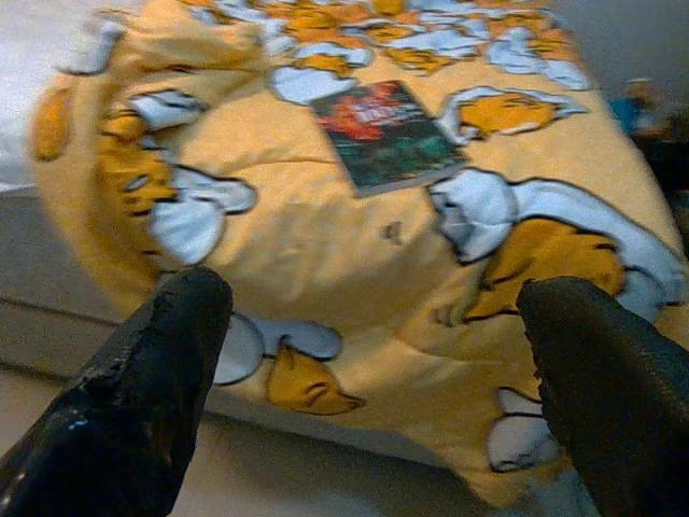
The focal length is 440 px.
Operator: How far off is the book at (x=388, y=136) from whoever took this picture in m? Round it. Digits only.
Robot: 0.53
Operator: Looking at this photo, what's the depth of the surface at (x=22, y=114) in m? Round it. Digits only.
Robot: 0.57
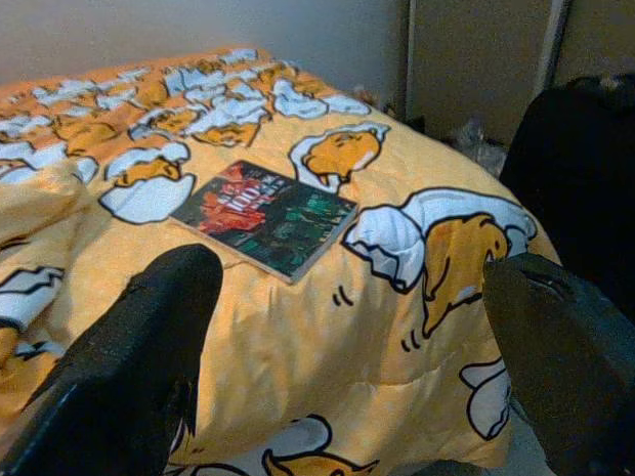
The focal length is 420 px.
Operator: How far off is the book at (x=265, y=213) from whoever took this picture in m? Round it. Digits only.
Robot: 0.52
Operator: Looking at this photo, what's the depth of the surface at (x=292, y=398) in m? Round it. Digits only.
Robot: 0.43
